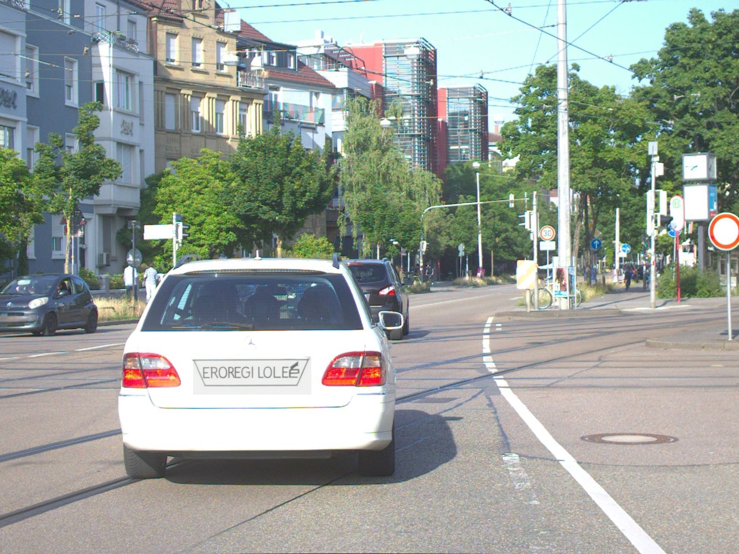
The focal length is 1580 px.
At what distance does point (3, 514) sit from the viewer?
364 inches

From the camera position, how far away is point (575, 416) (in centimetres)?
1473

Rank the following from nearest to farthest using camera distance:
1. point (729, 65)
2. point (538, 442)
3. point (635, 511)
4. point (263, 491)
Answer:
1. point (635, 511)
2. point (263, 491)
3. point (538, 442)
4. point (729, 65)

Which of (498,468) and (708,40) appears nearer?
(498,468)

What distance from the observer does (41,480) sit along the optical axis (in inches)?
419

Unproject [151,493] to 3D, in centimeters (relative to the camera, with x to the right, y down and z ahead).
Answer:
(-139, 137, 1005)

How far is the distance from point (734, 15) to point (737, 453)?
66.9 meters

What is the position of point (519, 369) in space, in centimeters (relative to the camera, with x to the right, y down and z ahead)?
(206, 126, 2171)

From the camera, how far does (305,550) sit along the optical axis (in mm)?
8116

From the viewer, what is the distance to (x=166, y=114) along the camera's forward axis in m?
79.1

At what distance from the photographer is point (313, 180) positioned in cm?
6508

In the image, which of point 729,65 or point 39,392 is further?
point 729,65

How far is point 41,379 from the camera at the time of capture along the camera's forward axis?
20544 mm

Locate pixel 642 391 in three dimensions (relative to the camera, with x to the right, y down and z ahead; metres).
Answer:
(3.05, 1.27, 17.69)

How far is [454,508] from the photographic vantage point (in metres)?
9.52

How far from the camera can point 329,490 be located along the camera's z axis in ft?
33.3

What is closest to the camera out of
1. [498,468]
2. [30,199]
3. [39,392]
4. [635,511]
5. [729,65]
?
[635,511]

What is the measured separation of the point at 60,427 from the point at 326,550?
6.59 metres

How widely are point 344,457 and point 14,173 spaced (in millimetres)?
38838

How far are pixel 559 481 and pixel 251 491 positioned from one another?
2100 mm

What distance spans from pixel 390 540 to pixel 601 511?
148 centimetres

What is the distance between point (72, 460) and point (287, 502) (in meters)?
2.79

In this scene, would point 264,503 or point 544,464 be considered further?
point 544,464
